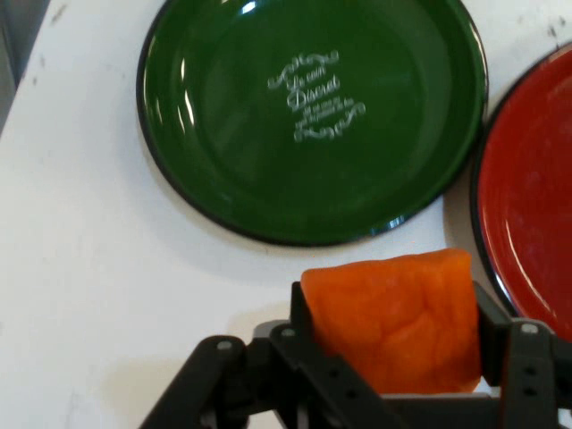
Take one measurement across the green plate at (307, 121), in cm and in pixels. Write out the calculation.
Real size ≈ 21.3 cm
Edge pixels: (140, 122), (481, 122)
Apparent size = 481 - 140 = 341 px
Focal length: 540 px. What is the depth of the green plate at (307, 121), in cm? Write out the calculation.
Distance from the camera = focal length × real size / apparent size = 540 × 21.3 / 341 = 33.7 cm
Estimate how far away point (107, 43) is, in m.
0.39
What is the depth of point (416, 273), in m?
0.15
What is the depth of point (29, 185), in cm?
37.1
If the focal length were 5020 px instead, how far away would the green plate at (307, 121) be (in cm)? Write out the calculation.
Distance from the camera = focal length × real size / apparent size = 5020 × 21.3 / 341 = 313.6 cm
